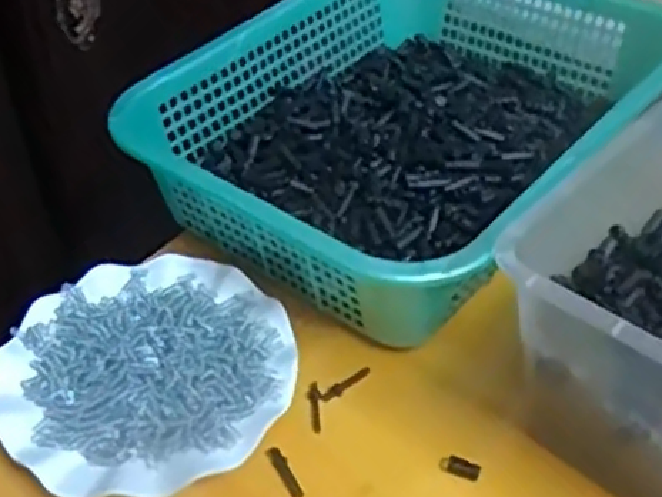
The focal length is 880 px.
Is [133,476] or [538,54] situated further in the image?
[538,54]

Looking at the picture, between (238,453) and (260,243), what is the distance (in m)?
0.141

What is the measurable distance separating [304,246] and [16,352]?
0.196m

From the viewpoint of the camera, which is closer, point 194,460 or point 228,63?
point 194,460

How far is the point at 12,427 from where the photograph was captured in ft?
1.635

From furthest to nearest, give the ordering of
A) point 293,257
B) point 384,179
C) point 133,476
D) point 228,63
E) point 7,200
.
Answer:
point 7,200 > point 228,63 > point 384,179 > point 293,257 > point 133,476

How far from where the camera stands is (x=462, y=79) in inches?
30.28

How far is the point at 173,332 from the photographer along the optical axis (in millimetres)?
563

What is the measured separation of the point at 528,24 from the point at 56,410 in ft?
1.693

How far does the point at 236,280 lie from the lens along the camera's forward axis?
0.590m

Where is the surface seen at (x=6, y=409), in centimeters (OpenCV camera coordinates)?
(-19.3, 9.5, 51.2)

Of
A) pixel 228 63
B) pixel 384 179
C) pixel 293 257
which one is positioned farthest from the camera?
pixel 228 63

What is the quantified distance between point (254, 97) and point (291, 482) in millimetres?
338

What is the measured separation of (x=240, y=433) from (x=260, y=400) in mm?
25

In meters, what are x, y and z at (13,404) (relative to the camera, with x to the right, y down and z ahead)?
(-0.191, 0.094, 0.518)

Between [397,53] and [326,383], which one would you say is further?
[397,53]

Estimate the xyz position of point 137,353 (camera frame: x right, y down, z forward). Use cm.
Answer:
(-12.2, 6.6, 54.8)

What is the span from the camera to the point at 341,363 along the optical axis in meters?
0.565

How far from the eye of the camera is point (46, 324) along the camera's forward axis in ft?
1.839

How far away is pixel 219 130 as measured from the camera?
0.695m

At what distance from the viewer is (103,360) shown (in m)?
0.546

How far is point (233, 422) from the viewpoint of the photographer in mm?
512

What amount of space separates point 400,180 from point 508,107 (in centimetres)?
17.0
